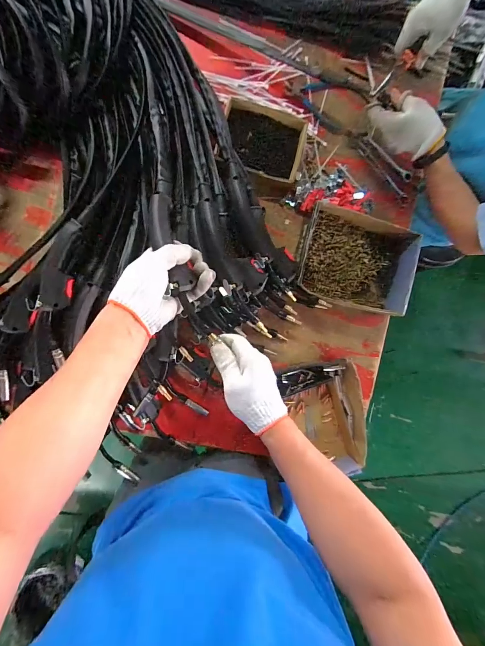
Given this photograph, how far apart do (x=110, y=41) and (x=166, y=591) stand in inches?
32.19

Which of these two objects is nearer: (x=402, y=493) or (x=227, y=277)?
(x=227, y=277)

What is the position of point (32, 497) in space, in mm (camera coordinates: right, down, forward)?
(-194, 162, 277)

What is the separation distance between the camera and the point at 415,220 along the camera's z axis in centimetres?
71.7

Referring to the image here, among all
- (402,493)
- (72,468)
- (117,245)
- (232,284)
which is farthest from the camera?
(402,493)

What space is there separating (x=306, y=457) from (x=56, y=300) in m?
0.464

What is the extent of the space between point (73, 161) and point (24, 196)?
116 mm

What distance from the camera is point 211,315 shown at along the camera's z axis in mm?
601

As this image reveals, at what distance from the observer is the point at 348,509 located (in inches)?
13.92

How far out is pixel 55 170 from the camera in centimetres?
57.7

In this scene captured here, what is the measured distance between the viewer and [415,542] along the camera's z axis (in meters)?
1.685

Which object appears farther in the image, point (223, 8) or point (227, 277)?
point (223, 8)

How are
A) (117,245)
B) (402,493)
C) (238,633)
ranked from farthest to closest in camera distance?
1. (402,493)
2. (117,245)
3. (238,633)

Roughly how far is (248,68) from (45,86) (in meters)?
0.405

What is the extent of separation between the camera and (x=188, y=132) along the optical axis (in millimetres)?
546

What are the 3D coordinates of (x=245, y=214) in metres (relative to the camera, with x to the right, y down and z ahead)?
(0.006, -0.200, 0.554)

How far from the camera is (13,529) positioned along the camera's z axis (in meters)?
0.261

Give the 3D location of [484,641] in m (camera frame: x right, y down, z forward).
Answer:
(1.407, 1.855, 1.743)

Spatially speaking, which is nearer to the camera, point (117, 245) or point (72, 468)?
point (72, 468)

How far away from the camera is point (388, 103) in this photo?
60.2 cm

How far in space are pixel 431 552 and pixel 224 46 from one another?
2410 millimetres

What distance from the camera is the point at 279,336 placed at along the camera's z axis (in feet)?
2.144

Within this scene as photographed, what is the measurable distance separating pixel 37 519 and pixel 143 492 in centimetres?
29.9
